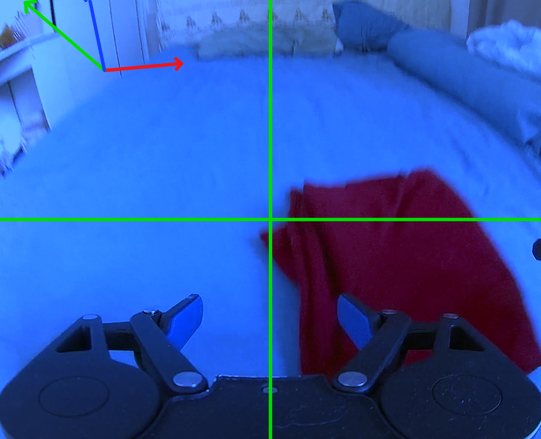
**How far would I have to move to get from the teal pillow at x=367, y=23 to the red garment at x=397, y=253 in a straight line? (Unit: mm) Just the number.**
1471

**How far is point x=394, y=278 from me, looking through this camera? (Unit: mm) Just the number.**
208

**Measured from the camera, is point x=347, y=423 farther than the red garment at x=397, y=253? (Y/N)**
N

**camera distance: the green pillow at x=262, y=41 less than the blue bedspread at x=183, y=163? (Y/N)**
N

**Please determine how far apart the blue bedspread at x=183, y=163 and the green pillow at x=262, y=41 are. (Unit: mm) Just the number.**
991

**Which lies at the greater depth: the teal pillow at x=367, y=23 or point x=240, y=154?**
teal pillow at x=367, y=23

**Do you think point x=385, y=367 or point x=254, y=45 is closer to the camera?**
point x=385, y=367

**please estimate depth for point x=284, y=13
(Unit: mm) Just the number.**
1233

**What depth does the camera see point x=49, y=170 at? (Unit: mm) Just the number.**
380

